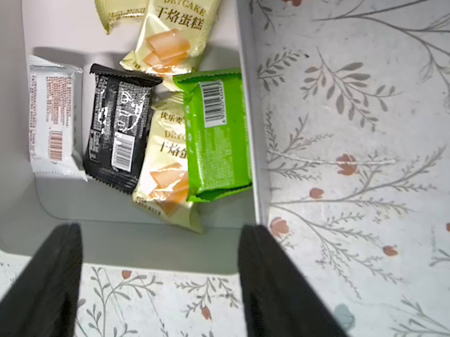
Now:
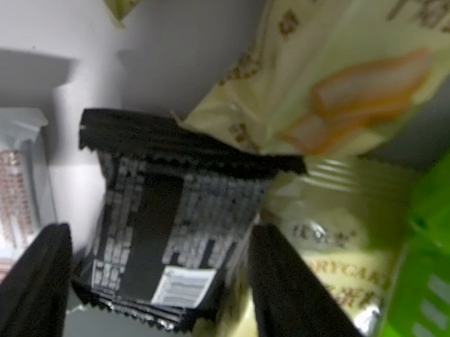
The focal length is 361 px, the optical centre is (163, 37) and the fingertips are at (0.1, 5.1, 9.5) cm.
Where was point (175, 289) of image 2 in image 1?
[120, 149]
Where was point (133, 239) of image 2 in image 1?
[103, 110]
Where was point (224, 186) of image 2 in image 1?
[134, 88]
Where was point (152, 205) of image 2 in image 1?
[109, 93]
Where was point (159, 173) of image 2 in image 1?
[111, 79]
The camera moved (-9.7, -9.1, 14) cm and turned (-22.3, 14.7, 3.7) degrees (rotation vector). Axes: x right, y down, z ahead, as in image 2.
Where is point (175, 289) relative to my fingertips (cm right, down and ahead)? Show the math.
Match in image 1: (120, 149)
Lens distortion: small
Without the rotation = (120, 149) rotated by (22.3, -14.7, -3.7) degrees = (27, 12)
Shift in y = 12 − 289 = -277 px
Pixels from centre = 12 − 37 = -25 px
Depth = (focal length × move down − pixels from centre × move ahead) ÷ shift = (361 × (-9.1) − (-25) × 14) ÷ (-277) = (-3285.1 − (-350)) ÷ (-277) = -2935.1 ÷ (-277) = 10.6 cm
Right of the camera ≈ 0.4 cm
Down from the camera ≈ 6.9 cm
From the fingertips = (right, down, depth) − fingertips = (0.4, 6.9, 10.6) − (0.1, 5.1, 9.5) = (0.3, 1.8, 1.1) cm
Would the fingertips close on that exact spot? no
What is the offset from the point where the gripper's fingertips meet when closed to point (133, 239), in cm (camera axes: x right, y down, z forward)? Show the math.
Match in image 1: (103, 110)
Lens distortion: small
Without the rotation = (103, 110) rotated by (22.3, -14.7, -3.7) degrees = (1, -26)
Shift in y = -26 − 239 = -265 px
Pixels from centre = -26 − 37 = -63 px
Depth = (focal length × move down − pixels from centre × move ahead) ÷ shift = (361 × (-9.1) − (-63) × 14) ÷ (-265) = (-3285.1 − (-882)) ÷ (-265) = -2403.1 ÷ (-265) = 9.1 cm
Right of the camera ≈ -0.8 cm
Down from the camera ≈ 4.8 cm
From the fingertips = (right, down, depth) − fingertips = (-0.8, 4.8, 9.1) − (0.1, 5.1, 9.5) = (-0.9, -0.3, -0.4) cm
Would the fingertips close on that exact spot? yes
